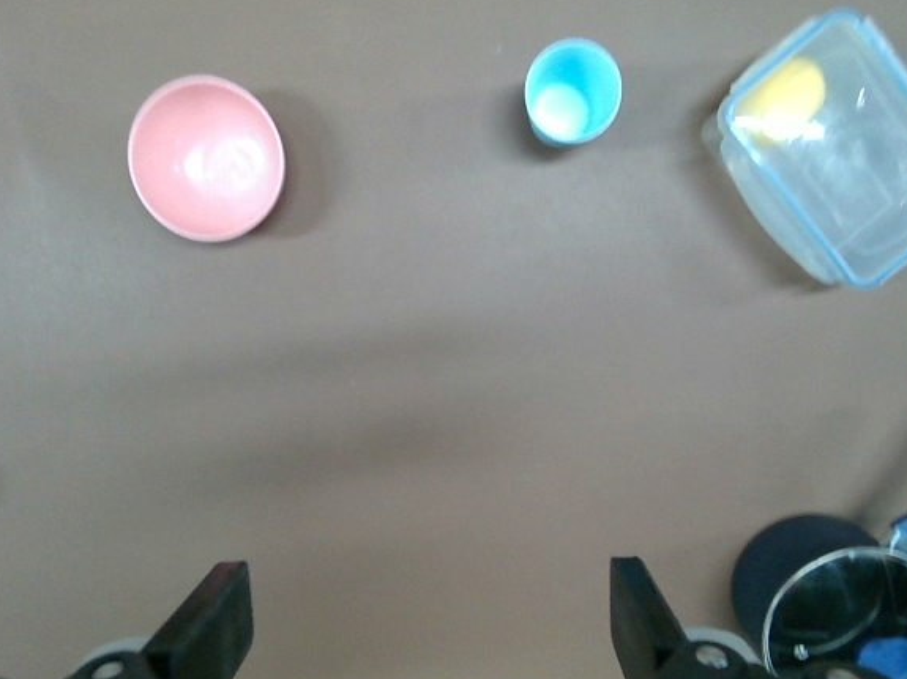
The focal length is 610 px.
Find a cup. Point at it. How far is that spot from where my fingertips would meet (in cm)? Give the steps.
Where the fingertips would meet: at (433, 566), depth ≈ 16.4 cm
Cup: at (573, 81), depth ≈ 53.6 cm
Forward = object depth - fingertip depth = 53.6 - 16.4 = 37.2 cm
Right of the fingertips ≈ 9.9 cm
Down from the fingertips ≈ -29.2 cm
Straight-line distance = √(forward² + right² + down²) = √(37.2² + 9.9² + (-29.2)²) = 48.3 cm
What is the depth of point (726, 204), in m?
0.57
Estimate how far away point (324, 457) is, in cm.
60.6
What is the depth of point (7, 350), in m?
0.59
